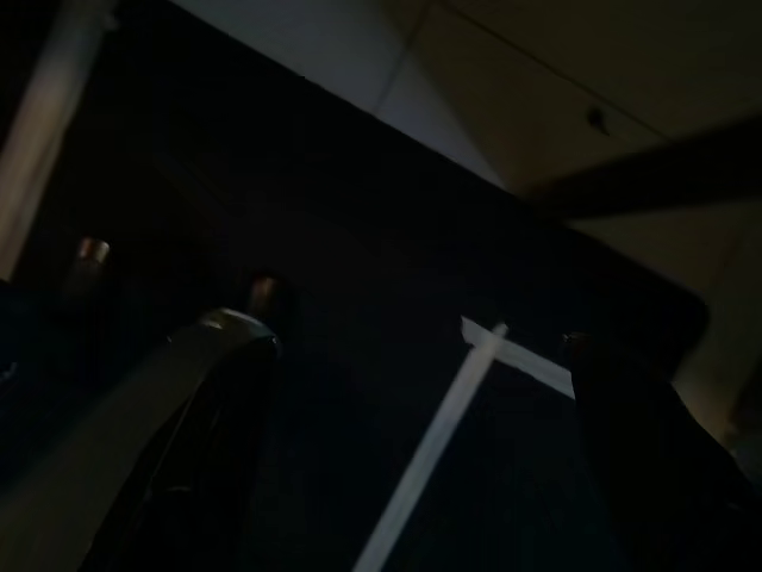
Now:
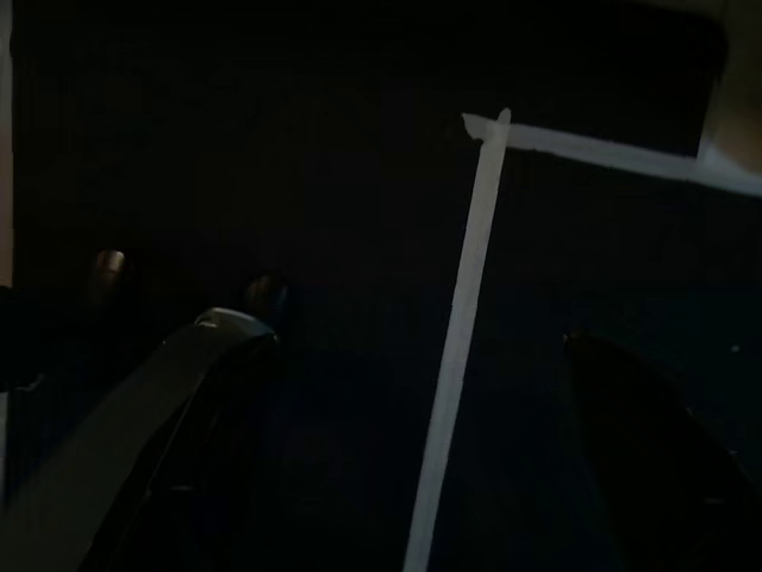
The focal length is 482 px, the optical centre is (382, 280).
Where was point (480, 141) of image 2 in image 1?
[471, 345]
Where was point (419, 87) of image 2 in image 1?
[431, 283]
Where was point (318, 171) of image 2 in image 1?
[315, 331]
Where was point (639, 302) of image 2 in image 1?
[571, 526]
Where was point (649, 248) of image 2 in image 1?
[593, 481]
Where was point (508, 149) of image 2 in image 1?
[495, 361]
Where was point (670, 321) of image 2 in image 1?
[594, 551]
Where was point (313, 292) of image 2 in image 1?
[275, 439]
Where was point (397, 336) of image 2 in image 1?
[341, 499]
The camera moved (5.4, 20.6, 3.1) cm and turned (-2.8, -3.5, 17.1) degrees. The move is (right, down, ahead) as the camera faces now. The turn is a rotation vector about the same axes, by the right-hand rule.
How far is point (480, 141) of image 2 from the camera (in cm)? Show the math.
Same point in image 1: (471, 345)
Lens distortion: small
Without the rotation = (471, 345) rotated by (2.8, 3.5, -17.1) degrees = (513, 289)
Parallax in y = 289 - 141 = 148 px
Pixels from centre = 289 - 280 = 9 px
Depth = (focal length * move down - pixels from centre * move ahead) / parallax = (482 * 20.6 - 9 * 3.1) / 148 = (9929.2 - 27.9) / 148 = 9901.3 / 148 = 66.9 cm
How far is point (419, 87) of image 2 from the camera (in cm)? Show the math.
Same point in image 1: (431, 283)
Lens distortion: small
Without the rotation = (431, 283) rotated by (2.8, 3.5, -17.1) degrees = (456, 241)
Parallax in y = 241 - 87 = 154 px
Pixels from centre = 241 - 280 = -39 px
Depth = (focal length * move down - pixels from centre * move ahead) / parallax = (482 * 20.6 - (-39) * 3.1) / 154 = (9929.2 - (-120.9)) / 154 = 10050.1 / 154 = 65.3 cm
